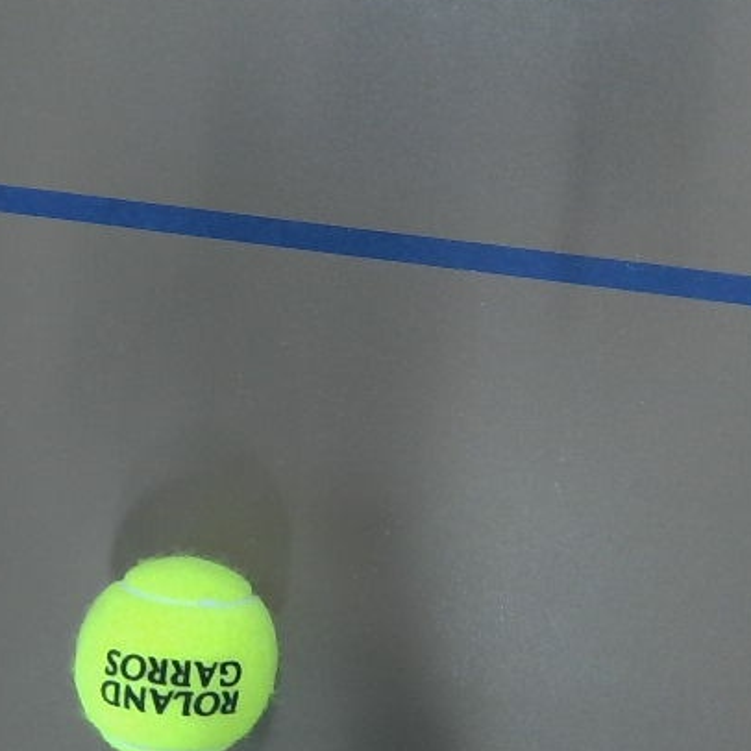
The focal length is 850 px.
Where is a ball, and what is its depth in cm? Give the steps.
Pixel: (178, 653)
Endpoints: (94, 724), (258, 598)
Apparent span = √((258 − 94)² + (724 − 598)²) = 207 px
Real span ≈ 6.6 cm
Distance from the camera = focal length × real span ÷ apparent span = 850 × 6.6 ÷ 207 = 27.1 cm
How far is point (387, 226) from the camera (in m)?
0.307
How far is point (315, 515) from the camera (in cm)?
32.2
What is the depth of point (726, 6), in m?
0.286
